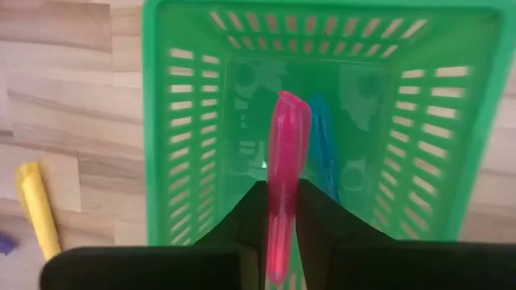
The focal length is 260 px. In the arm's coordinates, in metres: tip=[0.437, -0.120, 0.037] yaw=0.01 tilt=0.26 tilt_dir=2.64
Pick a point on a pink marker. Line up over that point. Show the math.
Pink marker: pixel (287, 161)
Spot straight below the gripper: (281, 191)
Gap right in the picture ≈ 0.003 m
Gap up in the picture ≈ 0.015 m
Picture right, in the arm's axes = (cos(yaw), sin(yaw)) = (cos(0.01), sin(0.01)) = (1.000, 0.010)
Picture up, in the arm's axes = (-sin(yaw), cos(yaw)) = (-0.010, 1.000)
Move = gap right × picture right + gap up × picture up = 0.003 × (1.000, 0.010) + 0.015 × (-0.010, 1.000) = (0.003, 0.015) m
New position = tip + move = (0.437, -0.120) + (0.003, 0.015) = (0.440, -0.105) m
Length of the move = √(0.003² + 0.015²) = 0.015 m
Lined up before moving (within 0.02 m)? 0.015 < 0.02, so yes
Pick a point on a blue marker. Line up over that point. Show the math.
Blue marker: pixel (324, 138)
Spot straight below the gripper: (281, 191)
Gap right in the picture ≈ 0.017 m
Gap up in the picture ≈ 0.016 m
Picture right, in the arm's axes = (cos(yaw), sin(yaw)) = (cos(0.01), sin(0.01)) = (1.000, 0.010)
Picture up, in the arm's axes = (-sin(yaw), cos(yaw)) = (-0.010, 1.000)
Move = gap right × picture right + gap up × picture up = 0.017 × (1.000, 0.010) + 0.016 × (-0.010, 1.000) = (0.017, 0.016) m
New position = tip + move = (0.437, -0.120) + (0.017, 0.016) = (0.454, -0.104) m
Length of the move = √(0.017² + 0.016²) = 0.023 m
Lined up before moving (within 0.02 m)? 0.023 ≥ 0.02, so no
